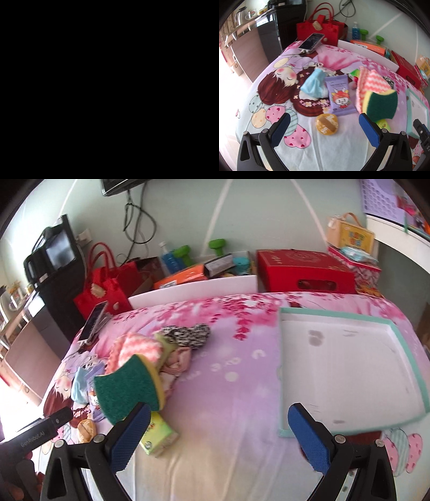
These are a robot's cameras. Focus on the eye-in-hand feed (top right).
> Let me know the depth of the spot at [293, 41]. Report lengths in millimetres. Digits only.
503
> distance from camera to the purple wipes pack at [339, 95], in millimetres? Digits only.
200
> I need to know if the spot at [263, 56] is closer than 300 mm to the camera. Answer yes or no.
No.
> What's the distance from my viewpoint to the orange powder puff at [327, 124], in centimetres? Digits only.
16.7
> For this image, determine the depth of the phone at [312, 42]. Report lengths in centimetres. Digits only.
34.9
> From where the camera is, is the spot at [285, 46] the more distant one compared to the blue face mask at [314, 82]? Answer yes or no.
Yes.
